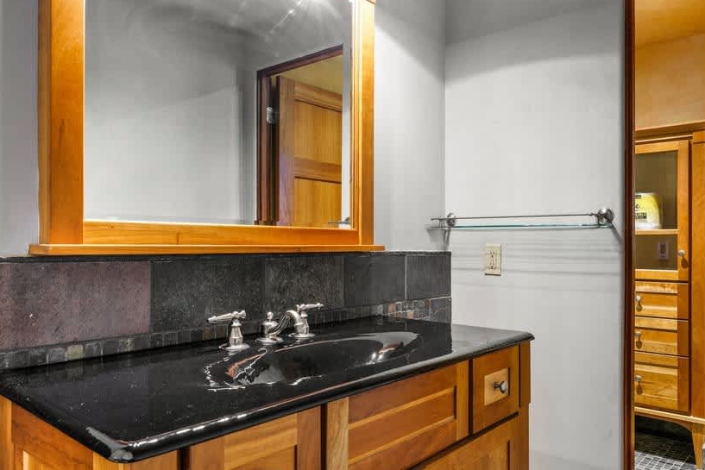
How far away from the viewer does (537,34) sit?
182 centimetres

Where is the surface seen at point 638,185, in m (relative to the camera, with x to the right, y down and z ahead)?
(1.59, -0.27, 2.94)

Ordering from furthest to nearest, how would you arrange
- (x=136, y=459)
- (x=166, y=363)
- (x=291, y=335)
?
1. (x=291, y=335)
2. (x=166, y=363)
3. (x=136, y=459)

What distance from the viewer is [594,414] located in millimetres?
1661

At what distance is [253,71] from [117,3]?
1.15 feet

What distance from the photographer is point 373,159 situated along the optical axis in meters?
1.77

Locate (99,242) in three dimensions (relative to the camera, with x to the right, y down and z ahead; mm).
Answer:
(-510, 18, 1174)

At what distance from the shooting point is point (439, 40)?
206 centimetres

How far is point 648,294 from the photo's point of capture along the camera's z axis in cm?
271

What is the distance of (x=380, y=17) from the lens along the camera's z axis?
1.82 metres

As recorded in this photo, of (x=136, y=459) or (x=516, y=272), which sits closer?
(x=136, y=459)

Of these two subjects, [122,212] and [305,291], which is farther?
[305,291]

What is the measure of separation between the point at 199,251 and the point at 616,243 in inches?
47.7

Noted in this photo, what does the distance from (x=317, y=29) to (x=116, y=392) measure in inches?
45.5

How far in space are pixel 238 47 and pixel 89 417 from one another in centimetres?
100

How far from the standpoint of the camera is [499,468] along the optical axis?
1305mm

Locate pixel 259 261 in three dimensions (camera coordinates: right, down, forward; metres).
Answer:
(-0.24, 0.07, 1.47)

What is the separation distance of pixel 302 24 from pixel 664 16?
2.10m

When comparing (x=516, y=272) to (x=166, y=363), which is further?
(x=516, y=272)

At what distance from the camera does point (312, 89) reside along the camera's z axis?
164 cm

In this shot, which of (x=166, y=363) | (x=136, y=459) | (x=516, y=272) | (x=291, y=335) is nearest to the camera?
(x=136, y=459)

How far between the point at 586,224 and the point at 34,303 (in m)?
1.47

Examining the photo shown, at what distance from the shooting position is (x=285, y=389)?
910 millimetres
